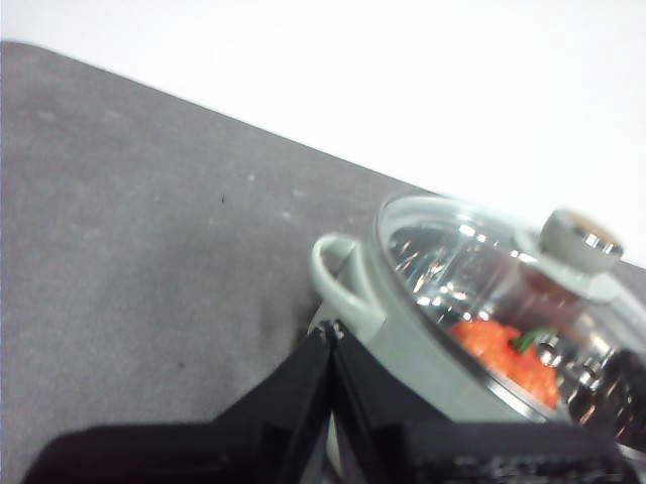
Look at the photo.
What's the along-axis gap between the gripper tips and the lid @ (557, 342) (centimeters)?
19.8 centimeters more.
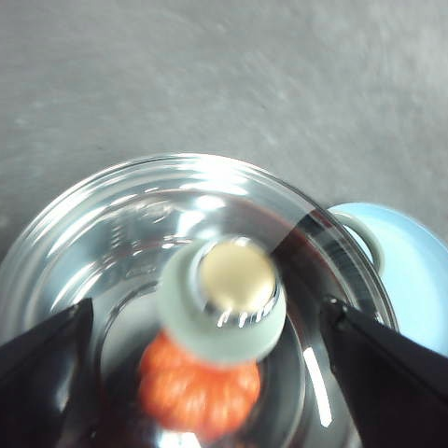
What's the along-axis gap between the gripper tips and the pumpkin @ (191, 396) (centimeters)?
9.0 centimeters more.
